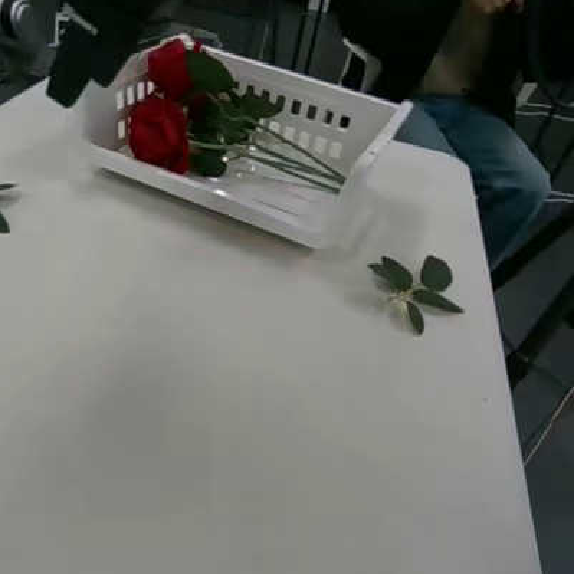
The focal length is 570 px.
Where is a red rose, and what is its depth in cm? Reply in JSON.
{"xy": [156, 130], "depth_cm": 73.6}
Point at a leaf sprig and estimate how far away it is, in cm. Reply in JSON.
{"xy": [433, 276], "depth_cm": 65.2}
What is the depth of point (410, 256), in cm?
69.2
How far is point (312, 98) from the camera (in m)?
0.798
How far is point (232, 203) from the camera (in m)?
0.651
